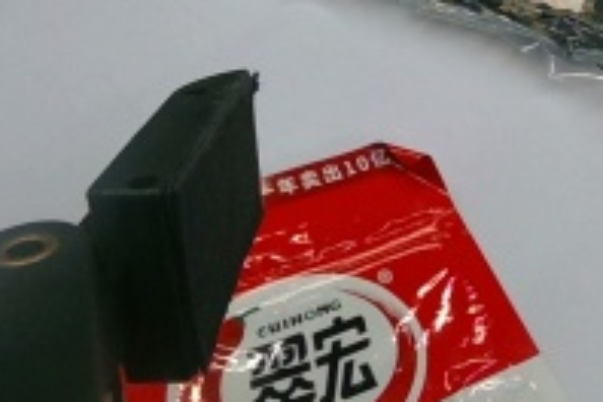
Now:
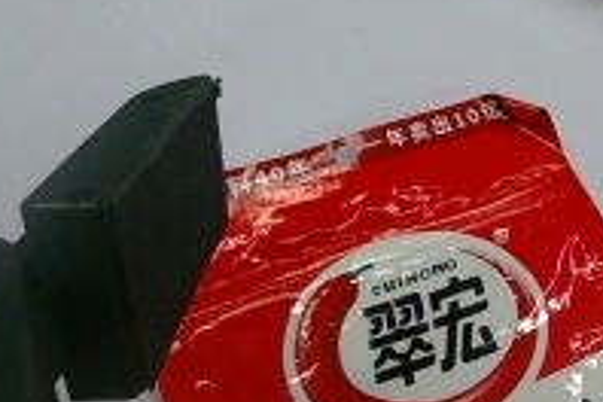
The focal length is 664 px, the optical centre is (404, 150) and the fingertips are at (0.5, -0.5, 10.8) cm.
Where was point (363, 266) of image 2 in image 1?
[251, 309]
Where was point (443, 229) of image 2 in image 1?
[330, 272]
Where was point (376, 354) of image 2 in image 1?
[256, 394]
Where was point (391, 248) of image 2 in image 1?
[279, 290]
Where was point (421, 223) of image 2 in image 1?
[310, 267]
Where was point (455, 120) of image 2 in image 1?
[345, 168]
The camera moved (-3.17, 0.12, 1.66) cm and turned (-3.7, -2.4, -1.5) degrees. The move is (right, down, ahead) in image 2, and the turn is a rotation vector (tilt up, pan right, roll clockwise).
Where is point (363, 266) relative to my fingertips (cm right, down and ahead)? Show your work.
Match in image 1: (251, 309)
Lens distortion: small
With the camera's turn undone = (251, 309) rotated by (3.7, 2.4, 1.5) degrees = (278, 260)
Disparity in x = 278 - 363 = -85 px
Pixels from centre = 278 - 404 = -126 px
Depth = (focal length * move right - pixels from centre * move ahead) / disparity = (664 * (-3.17) - (-126) * 1.66) / (-85) = (-2104.88 - (-209.16)) / (-85) = -1895.72 / (-85) = 22.3 cm
Right of the camera = (x - centre x) * depth / focal length = (363 - 404) * 22.3 / 664 = -1.4 cm
Down from the camera = (y - centre y) * depth / focal length = (266 - 150) * 22.3 / 664 = 3.9 cm
Offset = (right, down, depth) - fingertips = (-1.4, 3.9, 22.3) - (0.5, -0.5, 10.8) = (-1.9, 4.4, 11.5) cm
Between the fingers? no
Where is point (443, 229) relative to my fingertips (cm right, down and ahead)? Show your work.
Match in image 1: (330, 272)
Lens distortion: small
With the camera's turn undone = (330, 272) rotated by (3.7, 2.4, 1.5) degrees = (356, 226)
Disparity in x = 356 - 443 = -87 px
Pixels from centre = 356 - 404 = -48 px
Depth = (focal length * move right - pixels from centre * move ahead) / disparity = (664 * (-3.17) - (-48) * 1.66) / (-87) = (-2104.88 - (-79.68)) / (-87) = -2025.2 / (-87) = 23.3 cm
Right of the camera = (x - centre x) * depth / focal length = (443 - 404) * 23.3 / 664 = 1.4 cm
Down from the camera = (y - centre y) * depth / focal length = (229 - 150) * 23.3 / 664 = 2.8 cm
Offset = (right, down, depth) - fingertips = (1.4, 2.8, 23.3) - (0.5, -0.5, 10.8) = (0.9, 3.3, 12.5) cm
Between the fingers? no
